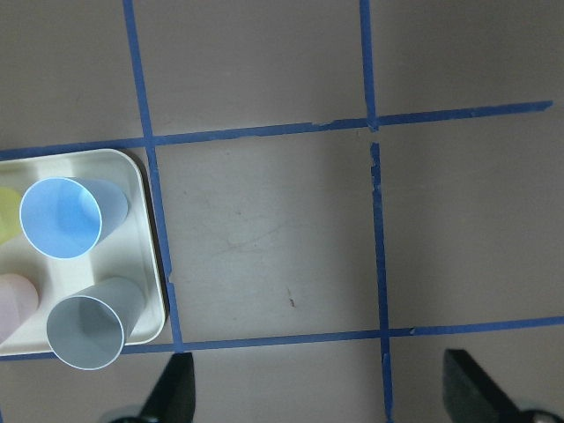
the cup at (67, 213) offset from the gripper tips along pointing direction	27.2 centimetres.
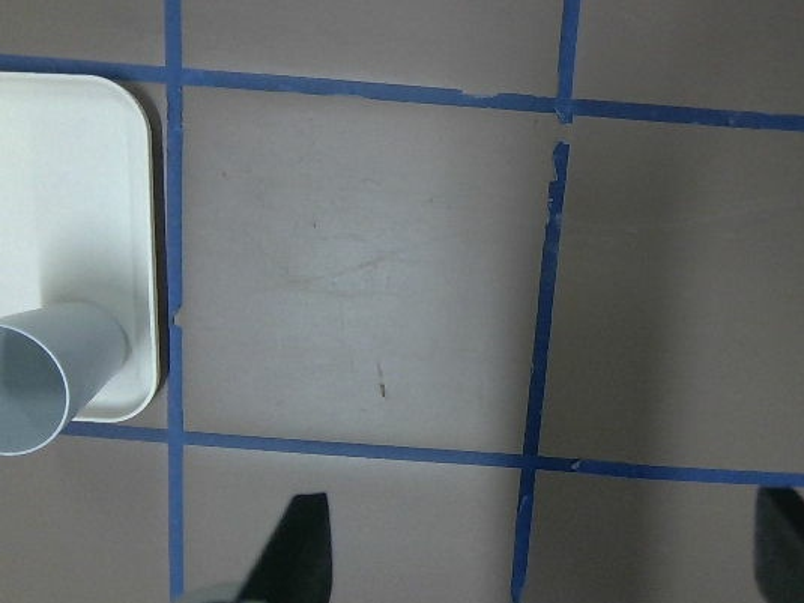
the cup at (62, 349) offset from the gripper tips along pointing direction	21.6 centimetres.
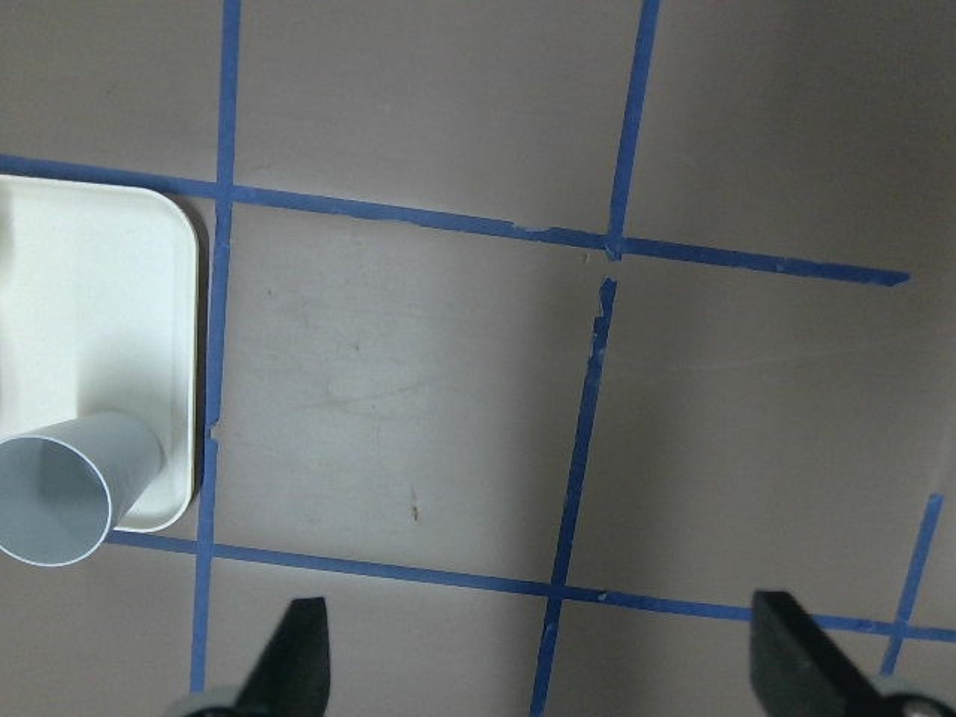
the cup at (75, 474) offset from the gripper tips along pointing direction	26.6 centimetres.
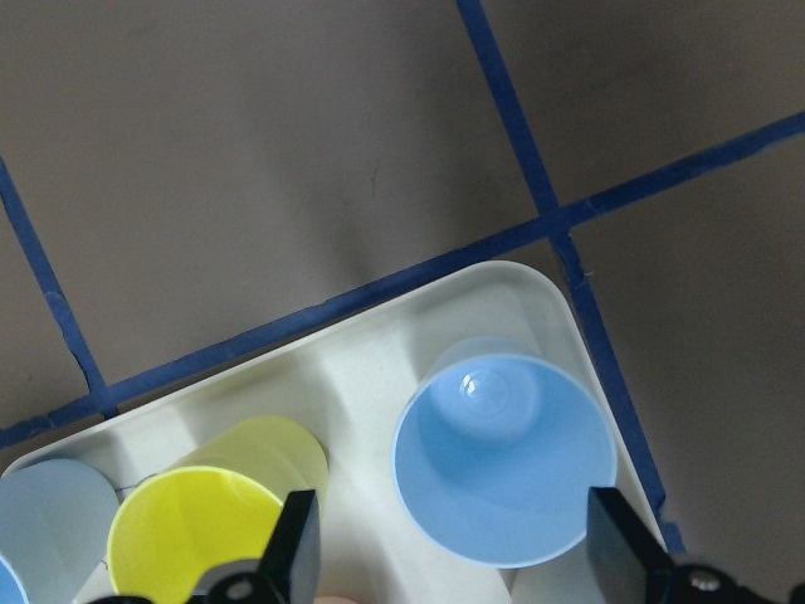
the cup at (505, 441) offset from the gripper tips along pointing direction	11.8 centimetres.
